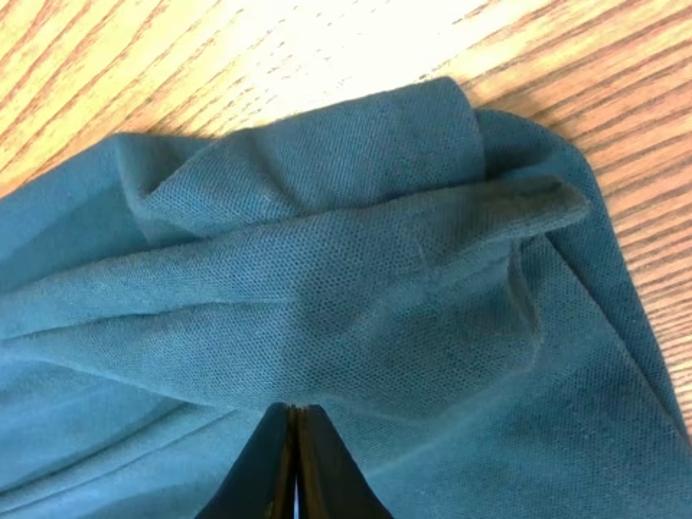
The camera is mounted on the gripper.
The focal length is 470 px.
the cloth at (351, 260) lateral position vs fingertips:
right by 15 millimeters
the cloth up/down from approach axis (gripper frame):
up by 18 millimeters
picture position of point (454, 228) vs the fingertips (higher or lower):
higher
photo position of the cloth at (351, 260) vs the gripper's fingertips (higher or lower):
higher
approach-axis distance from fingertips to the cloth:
43 millimeters
